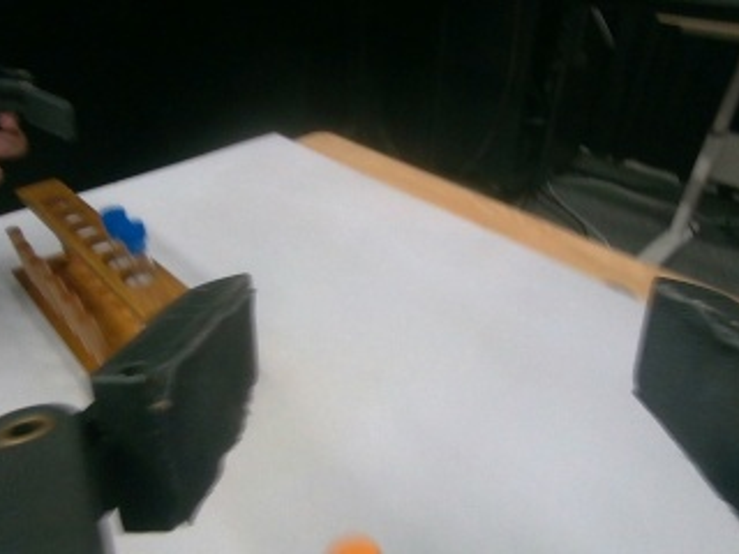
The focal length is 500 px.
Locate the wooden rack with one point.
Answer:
(79, 278)

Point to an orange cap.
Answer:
(352, 545)

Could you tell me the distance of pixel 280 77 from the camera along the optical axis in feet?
5.29

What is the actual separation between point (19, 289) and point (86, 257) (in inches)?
6.52

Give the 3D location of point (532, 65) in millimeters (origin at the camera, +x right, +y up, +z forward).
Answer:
(528, 683, 1589)

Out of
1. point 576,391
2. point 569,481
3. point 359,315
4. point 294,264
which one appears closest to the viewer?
point 569,481

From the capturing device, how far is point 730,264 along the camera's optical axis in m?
1.57

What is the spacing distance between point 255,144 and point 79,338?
446 millimetres

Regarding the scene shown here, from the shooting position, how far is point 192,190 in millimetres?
641

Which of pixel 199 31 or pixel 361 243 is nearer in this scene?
pixel 361 243

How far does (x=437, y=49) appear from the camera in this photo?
5.199ft

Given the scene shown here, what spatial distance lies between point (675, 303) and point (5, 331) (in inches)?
19.93

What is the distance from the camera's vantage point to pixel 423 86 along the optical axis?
5.514ft

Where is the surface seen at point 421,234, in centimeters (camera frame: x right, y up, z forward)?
(5.8, 4.7, 55.6)

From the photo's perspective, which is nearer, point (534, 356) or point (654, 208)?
point (534, 356)

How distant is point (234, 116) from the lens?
1.53 meters

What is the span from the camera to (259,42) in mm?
1503

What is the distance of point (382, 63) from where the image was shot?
1.73 metres

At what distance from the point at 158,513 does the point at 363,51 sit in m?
1.80
